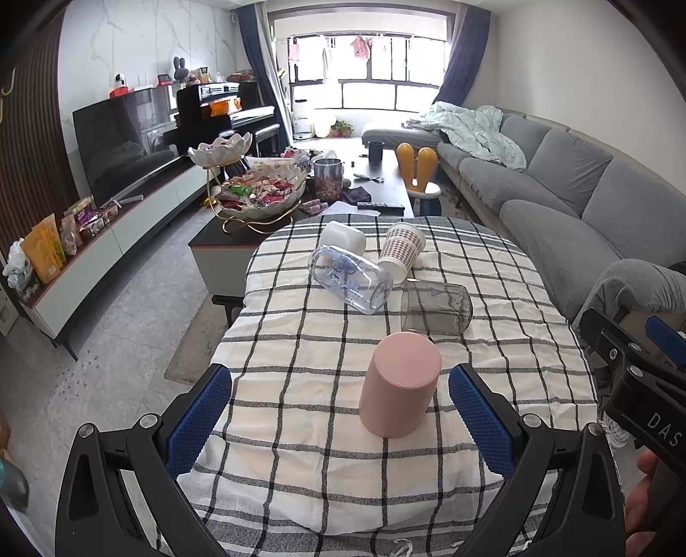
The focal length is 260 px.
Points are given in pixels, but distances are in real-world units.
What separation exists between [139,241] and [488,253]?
1777mm

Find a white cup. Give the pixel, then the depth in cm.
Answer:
[343, 238], 43.6 cm

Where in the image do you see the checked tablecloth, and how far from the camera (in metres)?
[300, 343], 0.347 metres

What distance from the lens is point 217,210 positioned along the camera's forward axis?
74.1 centimetres

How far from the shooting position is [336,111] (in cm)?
392.5

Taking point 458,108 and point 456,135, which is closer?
point 456,135

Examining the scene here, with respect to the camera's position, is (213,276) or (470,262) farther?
(213,276)

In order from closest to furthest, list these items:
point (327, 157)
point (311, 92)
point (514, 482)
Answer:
point (514, 482), point (327, 157), point (311, 92)

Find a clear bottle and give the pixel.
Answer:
(351,279)

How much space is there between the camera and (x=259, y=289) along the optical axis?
42.8 cm

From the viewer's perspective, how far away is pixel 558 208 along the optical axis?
102.6 cm

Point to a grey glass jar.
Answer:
(435, 309)

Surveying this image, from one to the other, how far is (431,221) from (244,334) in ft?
1.587

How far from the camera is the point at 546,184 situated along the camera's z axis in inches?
49.49

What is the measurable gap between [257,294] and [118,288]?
145.4 cm

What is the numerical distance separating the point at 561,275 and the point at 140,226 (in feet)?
6.885

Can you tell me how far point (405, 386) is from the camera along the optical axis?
0.187 m

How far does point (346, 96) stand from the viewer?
3736 mm

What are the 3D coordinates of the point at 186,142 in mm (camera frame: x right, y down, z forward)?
(-1470, -1423, 1908)

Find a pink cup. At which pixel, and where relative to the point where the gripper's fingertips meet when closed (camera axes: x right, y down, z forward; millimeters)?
[399,382], offset (46, 35, 59)

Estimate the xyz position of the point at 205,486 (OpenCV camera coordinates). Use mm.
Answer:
(-144, 210, 197)

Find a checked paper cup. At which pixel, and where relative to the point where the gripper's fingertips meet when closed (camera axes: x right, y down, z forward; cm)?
(401, 252), offset (9.8, -9.7, 28.1)

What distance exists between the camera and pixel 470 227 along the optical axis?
57.6 centimetres
